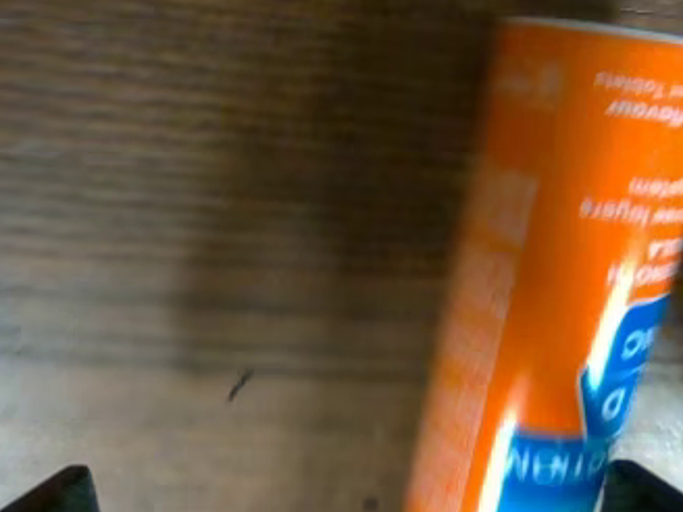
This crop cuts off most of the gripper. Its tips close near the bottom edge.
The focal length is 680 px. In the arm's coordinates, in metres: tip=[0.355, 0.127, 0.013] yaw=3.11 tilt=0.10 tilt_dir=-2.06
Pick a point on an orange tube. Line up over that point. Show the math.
Orange tube: at (611, 94)
Spot straight below the gripper: (346, 402)
Offset right in the picture ≈ 0.029 m
Offset up in the picture ≈ 0.056 m
Picture right, in the arm's axes = (cos(yaw), sin(yaw)) = (cos(3.11), sin(3.11)) = (-1.000, 0.032)
Picture up, in the arm's axes = (-sin(yaw), cos(yaw)) = (-0.032, -1.000)
Move = offset right × picture right + offset up × picture up = 0.029 × (-1.000, 0.032) + 0.056 × (-0.032, -1.000) = (-0.031, -0.055) m
New position = tip + move = (0.355, 0.127) + (-0.031, -0.055) = (0.324, 0.072) m
Distance to move = √((-0.031)² + (-0.055)²) = 0.063 m
Lined up before the move (within 0.02 m)? 0.063 ≥ 0.02, so no
